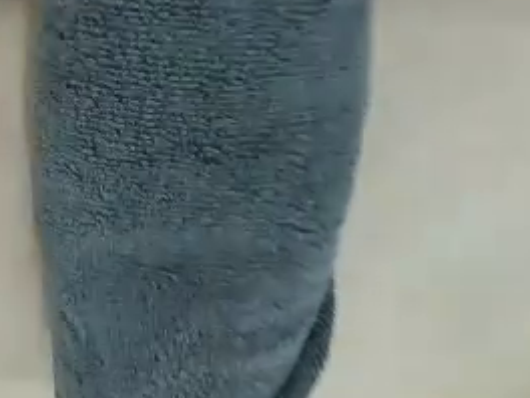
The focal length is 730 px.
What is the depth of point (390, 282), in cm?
30.1
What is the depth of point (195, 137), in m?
0.158
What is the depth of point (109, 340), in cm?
18.5
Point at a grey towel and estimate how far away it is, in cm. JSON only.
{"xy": [193, 145], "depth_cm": 15.9}
